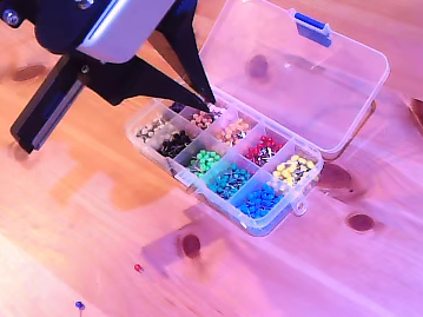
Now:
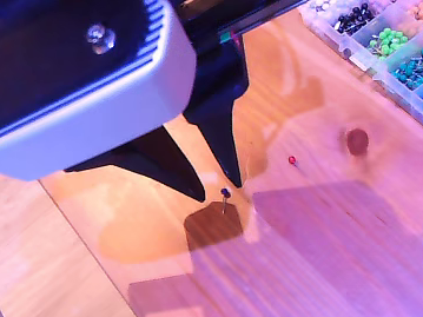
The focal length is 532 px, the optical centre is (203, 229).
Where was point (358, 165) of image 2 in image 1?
[194, 266]
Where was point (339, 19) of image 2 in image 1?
[163, 144]
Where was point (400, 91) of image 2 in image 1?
[218, 201]
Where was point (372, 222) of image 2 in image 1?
[212, 314]
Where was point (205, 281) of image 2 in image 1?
out of view
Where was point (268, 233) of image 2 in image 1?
out of view
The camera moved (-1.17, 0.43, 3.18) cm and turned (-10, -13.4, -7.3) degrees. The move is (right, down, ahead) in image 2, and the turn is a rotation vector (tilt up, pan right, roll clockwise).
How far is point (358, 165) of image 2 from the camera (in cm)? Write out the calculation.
Match in image 1: (194, 266)
Lens distortion: small
With the camera's turn undone = (194, 266) rotated by (10, 13.4, 7.3) degrees = (322, 179)
Disparity in x = 322 - 358 = -36 px
Pixels from centre = 322 - 203 = 119 px
Depth = (focal length * move right - pixels from centre * move ahead) / disparity = (532 * (-1.17) - 119 * 3.18) / (-36) = (-622.44 - 378.42) / (-36) = -1000.86 / (-36) = 27.8 cm
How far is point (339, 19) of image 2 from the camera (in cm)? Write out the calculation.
Match in image 1: (163, 144)
Lens distortion: small
With the camera's turn undone = (163, 144) rotated by (10, 13.4, 7.3) degrees = (307, 47)
Disparity in x = 307 - 339 = -32 px
Pixels from centre = 307 - 203 = 104 px
Depth = (focal length * move right - pixels from centre * move ahead) / disparity = (532 * (-1.17) - 104 * 3.18) / (-32) = (-622.44 - 330.72) / (-32) = -953.16 / (-32) = 29.8 cm
